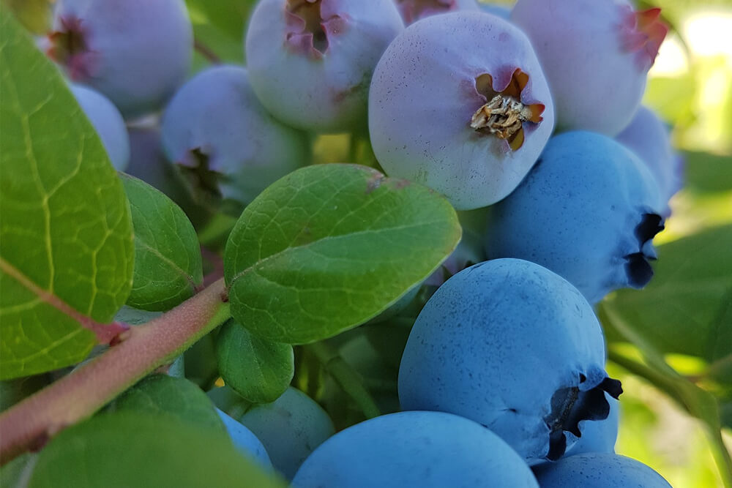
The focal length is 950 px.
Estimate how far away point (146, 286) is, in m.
0.069
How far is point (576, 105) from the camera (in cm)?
9.0
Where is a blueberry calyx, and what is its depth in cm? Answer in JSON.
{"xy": [577, 412], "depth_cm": 7.1}
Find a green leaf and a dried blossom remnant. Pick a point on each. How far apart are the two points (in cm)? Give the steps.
Green leaf: at (331, 249), depth: about 6.4 cm
Dried blossom remnant: at (505, 110), depth: about 7.3 cm
Difference in the image plane: about 1.7 cm
Depth difference = 7.3 - 6.4 = 0.9 cm
Total distance = sqrt(difference in the image plane^2 + depth difference^2) = sqrt(1.7^2 + 0.9^2) = 1.9 cm
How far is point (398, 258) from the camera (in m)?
0.061
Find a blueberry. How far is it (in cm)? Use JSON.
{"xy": [510, 358], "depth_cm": 7.0}
